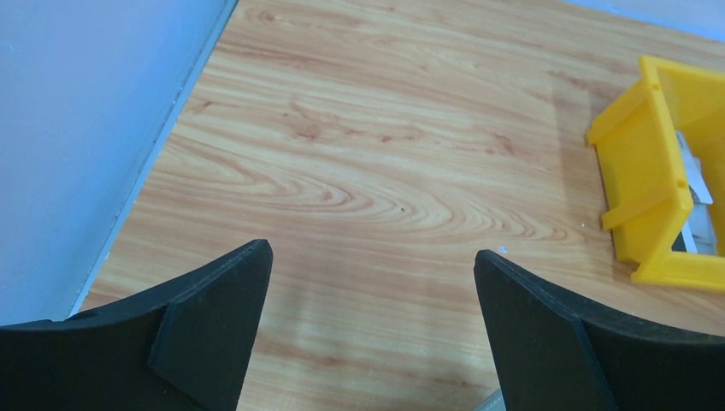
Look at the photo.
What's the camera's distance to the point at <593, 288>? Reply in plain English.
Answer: Its depth is about 29 cm.
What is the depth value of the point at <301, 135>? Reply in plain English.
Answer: 32 cm or so.
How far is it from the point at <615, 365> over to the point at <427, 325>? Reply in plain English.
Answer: Approximately 21 cm.
